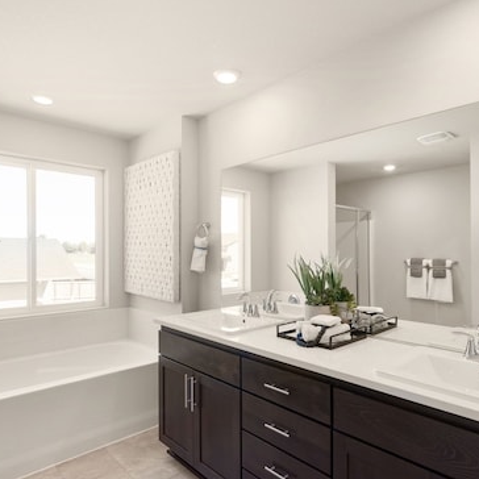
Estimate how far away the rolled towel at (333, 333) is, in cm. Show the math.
Endpoints: (318, 342), (351, 336)
Physical span ~ 15.3 cm
Apparent span = sqrt((351 - 318)**2 + (342 - 336)**2) = 34 px
Focal length ~ 370 px
Distance from the camera = focal length * physical span / apparent span = 370 * 15.3 / 34 = 166.5 cm
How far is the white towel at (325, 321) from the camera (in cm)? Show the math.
Endpoints: (310, 319), (341, 322)
Physical span ~ 14.8 cm
Apparent span = sqrt((341 - 310)**2 + (322 - 319)**2) = 31 px
Distance from the camera = focal length * physical span / apparent span = 370 * 14.8 / 31 = 176.6 cm
